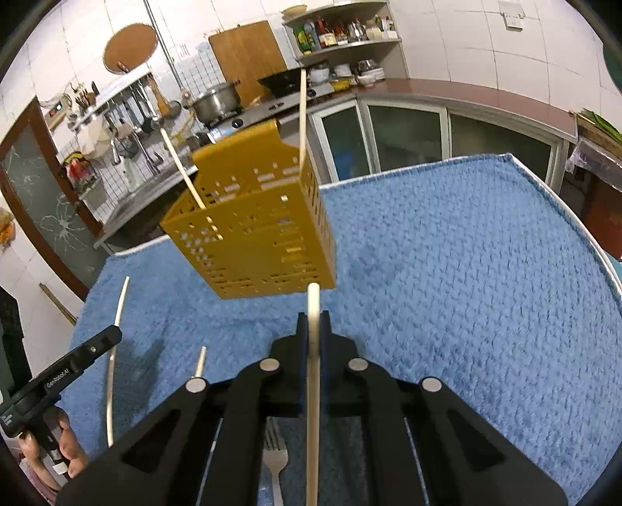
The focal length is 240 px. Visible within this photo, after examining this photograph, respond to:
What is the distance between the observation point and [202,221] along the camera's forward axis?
0.20 m

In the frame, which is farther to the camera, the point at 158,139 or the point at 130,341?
the point at 158,139

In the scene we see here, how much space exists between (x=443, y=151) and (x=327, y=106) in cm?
61.1

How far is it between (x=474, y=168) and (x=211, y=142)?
1027 mm

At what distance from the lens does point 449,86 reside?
856mm

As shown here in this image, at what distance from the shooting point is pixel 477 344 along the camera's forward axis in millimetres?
164

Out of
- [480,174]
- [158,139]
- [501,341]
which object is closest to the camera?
[501,341]

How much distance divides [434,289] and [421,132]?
1.02 meters

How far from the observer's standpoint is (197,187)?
25.7cm

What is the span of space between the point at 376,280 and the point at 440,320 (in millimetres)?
81

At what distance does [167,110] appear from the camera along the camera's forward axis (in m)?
1.02

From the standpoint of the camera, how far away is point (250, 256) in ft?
0.76

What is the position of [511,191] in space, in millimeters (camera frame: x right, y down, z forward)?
(317, -102, 271)

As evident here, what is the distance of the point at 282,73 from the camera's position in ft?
3.29

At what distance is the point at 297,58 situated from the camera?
4.202ft

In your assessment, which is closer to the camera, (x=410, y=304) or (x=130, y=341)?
(x=410, y=304)

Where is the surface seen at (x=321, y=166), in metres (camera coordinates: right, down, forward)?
(0.055, -0.496, 1.274)

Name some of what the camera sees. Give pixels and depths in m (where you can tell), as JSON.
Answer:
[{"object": "curved whitish stick", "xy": [110, 383]}, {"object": "towel", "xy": [447, 253], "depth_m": 0.241}, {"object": "shorter pale stick", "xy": [200, 360], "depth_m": 0.223}, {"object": "silver metal fork", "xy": [275, 463]}, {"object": "holder", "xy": [256, 241], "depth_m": 0.217}]
